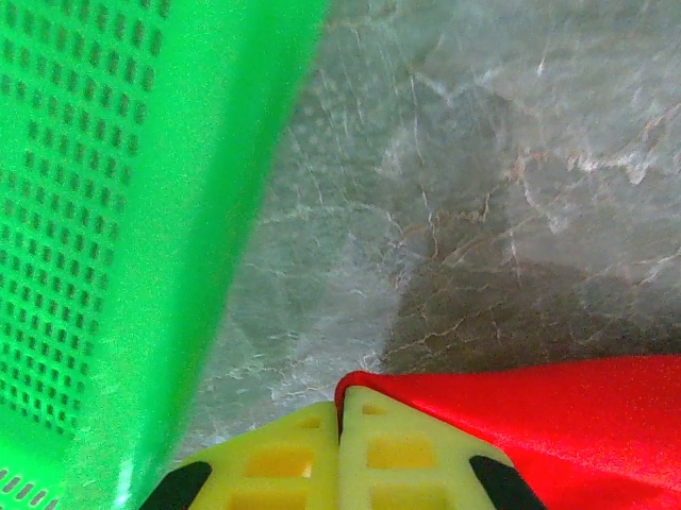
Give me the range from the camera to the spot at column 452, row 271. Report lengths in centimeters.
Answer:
14.2 cm
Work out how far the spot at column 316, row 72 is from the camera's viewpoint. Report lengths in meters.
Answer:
0.131 m
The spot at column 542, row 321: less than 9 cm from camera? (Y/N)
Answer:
N
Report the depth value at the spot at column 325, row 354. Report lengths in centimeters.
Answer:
16.3 cm
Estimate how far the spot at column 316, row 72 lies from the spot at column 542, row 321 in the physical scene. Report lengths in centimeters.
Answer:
11.0 cm
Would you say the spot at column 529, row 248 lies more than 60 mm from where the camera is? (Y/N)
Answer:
Y
